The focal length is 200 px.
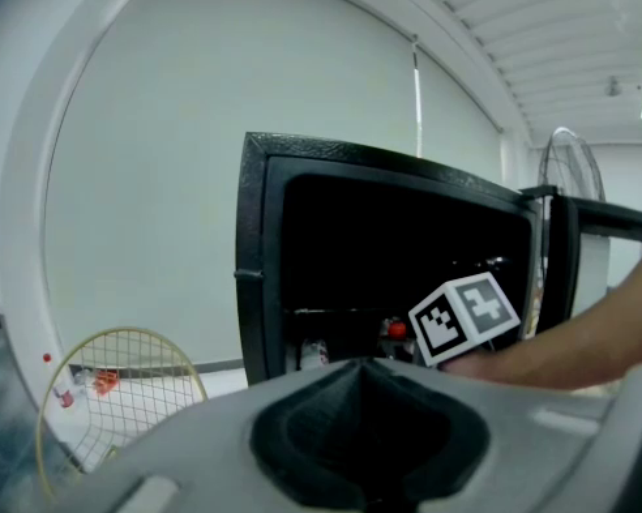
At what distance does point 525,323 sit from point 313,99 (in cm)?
102.9

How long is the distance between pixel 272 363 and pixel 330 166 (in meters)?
0.176

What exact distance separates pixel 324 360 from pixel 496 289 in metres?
0.335

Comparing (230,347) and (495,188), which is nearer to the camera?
(495,188)

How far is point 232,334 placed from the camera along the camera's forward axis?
0.727 meters

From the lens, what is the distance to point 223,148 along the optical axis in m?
0.649

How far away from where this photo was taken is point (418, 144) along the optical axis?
1.014m

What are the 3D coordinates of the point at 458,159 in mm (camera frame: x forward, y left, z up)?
(1206, -1033, 771)

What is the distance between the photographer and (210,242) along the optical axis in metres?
0.671

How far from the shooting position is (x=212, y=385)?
0.635 m

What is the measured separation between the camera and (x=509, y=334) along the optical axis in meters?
0.200

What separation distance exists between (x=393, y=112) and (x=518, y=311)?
116.5 cm

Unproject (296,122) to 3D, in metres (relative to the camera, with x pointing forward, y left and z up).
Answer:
(0.737, 0.115, 0.556)

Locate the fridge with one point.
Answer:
[385, 234]

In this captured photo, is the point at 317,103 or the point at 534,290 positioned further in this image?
the point at 317,103

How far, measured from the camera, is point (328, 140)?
15.4 cm

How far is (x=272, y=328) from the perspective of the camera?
15.5 cm
